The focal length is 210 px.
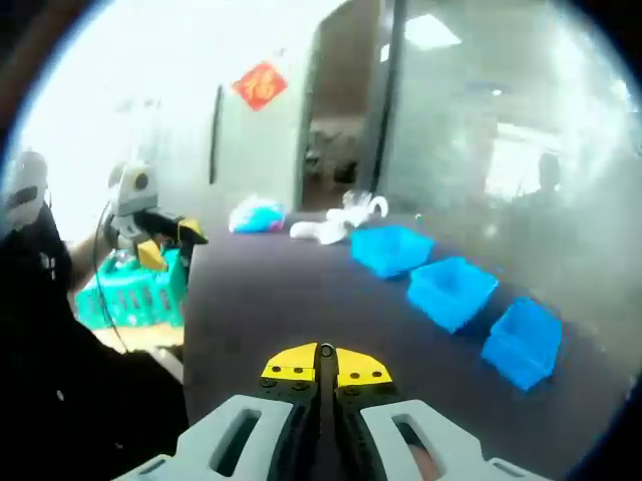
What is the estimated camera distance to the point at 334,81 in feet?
3.734

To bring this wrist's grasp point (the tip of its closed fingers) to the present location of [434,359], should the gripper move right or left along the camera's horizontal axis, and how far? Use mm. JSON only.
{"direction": "right", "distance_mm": 121}

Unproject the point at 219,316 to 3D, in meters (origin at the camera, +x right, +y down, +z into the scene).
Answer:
(-0.157, 0.095, 0.255)

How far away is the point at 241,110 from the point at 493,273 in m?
1.766

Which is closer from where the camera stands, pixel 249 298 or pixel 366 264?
pixel 249 298

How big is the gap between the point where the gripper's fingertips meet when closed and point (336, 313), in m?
0.175

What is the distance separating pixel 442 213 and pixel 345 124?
1.010m

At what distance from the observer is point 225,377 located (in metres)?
0.175

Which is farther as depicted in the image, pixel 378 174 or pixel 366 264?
pixel 378 174

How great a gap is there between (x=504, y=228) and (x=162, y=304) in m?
1.592

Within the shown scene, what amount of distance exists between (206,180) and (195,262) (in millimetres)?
1387

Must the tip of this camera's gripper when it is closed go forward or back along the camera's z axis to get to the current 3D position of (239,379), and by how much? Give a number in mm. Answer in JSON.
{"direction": "forward", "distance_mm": 50}

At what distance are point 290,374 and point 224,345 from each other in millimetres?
192

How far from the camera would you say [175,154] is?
4.006 feet

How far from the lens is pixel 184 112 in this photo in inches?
42.92

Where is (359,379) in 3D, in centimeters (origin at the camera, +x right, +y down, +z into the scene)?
(1.1, 5.3, 7.4)

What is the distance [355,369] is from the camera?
0.268ft

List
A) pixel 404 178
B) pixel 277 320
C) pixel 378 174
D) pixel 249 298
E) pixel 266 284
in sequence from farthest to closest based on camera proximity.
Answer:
pixel 378 174 → pixel 404 178 → pixel 266 284 → pixel 249 298 → pixel 277 320

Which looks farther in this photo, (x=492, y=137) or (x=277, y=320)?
(x=492, y=137)

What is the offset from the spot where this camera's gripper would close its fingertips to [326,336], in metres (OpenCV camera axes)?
(-0.019, 0.058, 0.128)

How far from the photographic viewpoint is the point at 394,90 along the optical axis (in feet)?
2.230

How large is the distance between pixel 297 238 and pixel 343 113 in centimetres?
111.1

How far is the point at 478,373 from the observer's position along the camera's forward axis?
0.194 metres

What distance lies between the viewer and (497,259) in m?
0.479

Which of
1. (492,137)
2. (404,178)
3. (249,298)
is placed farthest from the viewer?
(404,178)

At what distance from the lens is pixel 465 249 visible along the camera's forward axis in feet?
1.883

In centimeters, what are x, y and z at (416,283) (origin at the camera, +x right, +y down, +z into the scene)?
(13.6, 5.7, 32.1)
